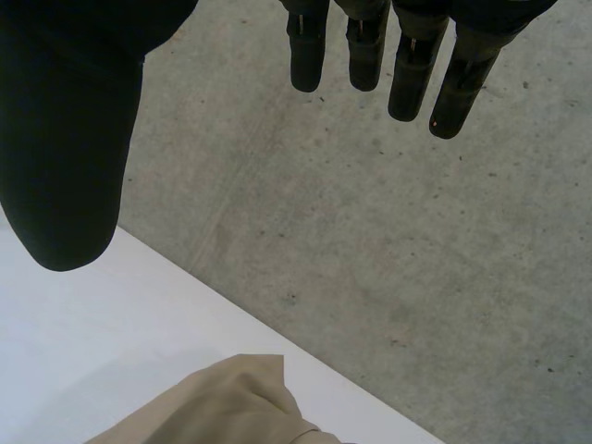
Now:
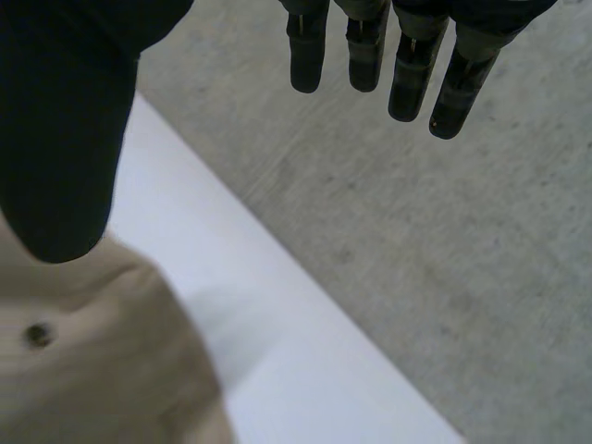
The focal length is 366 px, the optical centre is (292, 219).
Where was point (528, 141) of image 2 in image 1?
[413, 165]
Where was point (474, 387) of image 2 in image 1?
[432, 386]
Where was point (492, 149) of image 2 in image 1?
[388, 178]
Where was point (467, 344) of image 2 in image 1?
[415, 349]
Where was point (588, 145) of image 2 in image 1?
[459, 159]
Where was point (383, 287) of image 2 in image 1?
[331, 317]
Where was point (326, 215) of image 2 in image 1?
[267, 265]
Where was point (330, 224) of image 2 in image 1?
[272, 273]
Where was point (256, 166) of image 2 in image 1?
[195, 237]
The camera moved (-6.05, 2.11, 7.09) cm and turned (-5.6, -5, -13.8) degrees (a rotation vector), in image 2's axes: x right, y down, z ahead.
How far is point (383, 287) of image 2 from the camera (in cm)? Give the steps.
Same point in image 1: (331, 317)
Lens distortion: small
With the camera's turn undone = (331, 317) rotated by (5.6, 5, 13.8) degrees = (342, 291)
Shift in x = 342 - 383 = -41 px
Pixels from centre = 342 - 292 = 50 px
Depth = (focal length * move right - pixels from centre * move ahead) / shift = (366 * (-6.05) - 50 * 7.09) / (-41) = (-2214.3 - 354.5) / (-41) = -2568.8 / (-41) = 62.7 cm
